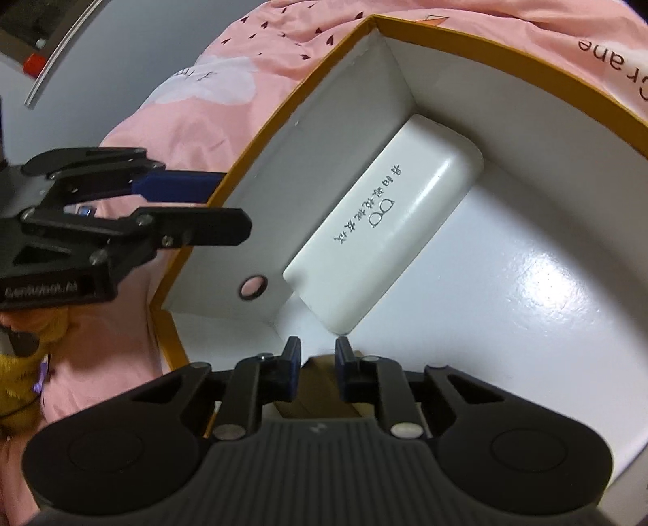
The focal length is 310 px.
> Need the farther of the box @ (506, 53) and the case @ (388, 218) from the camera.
The case.
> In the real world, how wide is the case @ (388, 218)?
6.5 cm.
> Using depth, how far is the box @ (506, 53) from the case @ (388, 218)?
12.7 cm.
